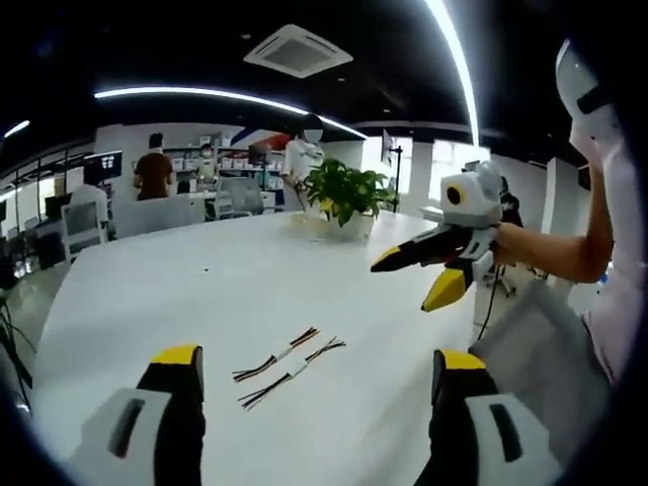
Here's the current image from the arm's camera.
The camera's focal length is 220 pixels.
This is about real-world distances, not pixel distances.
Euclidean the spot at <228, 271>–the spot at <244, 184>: 2.373 meters
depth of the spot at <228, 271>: 0.520 meters
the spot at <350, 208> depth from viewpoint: 0.784 meters
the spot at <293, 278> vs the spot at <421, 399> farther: the spot at <293, 278>
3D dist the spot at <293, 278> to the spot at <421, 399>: 0.395 meters
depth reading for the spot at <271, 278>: 0.513 meters
